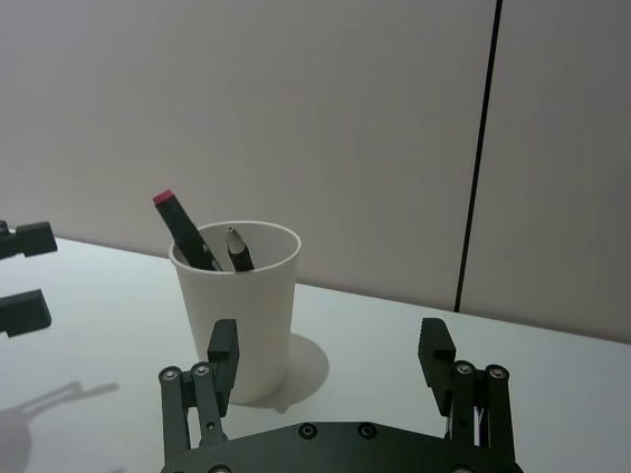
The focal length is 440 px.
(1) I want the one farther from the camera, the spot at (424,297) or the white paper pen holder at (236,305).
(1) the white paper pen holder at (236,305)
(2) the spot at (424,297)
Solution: (2) the spot at (424,297)
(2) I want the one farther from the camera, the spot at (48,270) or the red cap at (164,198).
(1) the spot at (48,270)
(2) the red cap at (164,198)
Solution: (1) the spot at (48,270)
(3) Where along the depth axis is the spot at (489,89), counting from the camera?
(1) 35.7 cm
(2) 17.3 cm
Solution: (1) 35.7 cm
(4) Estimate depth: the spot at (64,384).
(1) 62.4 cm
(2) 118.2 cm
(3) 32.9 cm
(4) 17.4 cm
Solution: (3) 32.9 cm
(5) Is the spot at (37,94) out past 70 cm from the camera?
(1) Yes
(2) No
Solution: (2) No
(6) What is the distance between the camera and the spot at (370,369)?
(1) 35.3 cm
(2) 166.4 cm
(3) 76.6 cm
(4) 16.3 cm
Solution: (1) 35.3 cm
